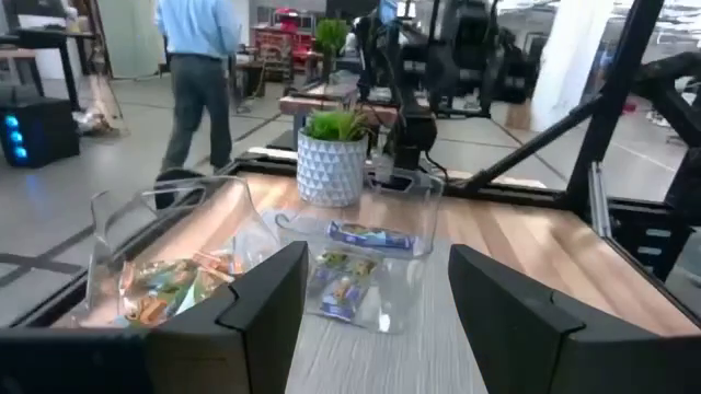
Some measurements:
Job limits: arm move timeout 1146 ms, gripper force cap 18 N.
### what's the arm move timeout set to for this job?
The arm move timeout is 1146 ms.

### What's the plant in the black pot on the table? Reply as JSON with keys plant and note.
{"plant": "green, grass-like", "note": "the pot is white with a textured pattern, not black"}

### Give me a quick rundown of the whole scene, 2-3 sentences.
A dark two-fingered gripper is over a work surface holding clear bins with colorful wrapped packages and a potted plant. Black robot hardware and frame bars stand around the far side of the surface. Behind it is a workshop-like room with a person in a light blue shirt, benches and equipment.

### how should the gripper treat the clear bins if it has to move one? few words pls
Grip the rim gently, keep it level

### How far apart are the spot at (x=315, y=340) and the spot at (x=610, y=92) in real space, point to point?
Taking depth into account, the spot at (x=315, y=340) and the spot at (x=610, y=92) are 70.5 cm apart.

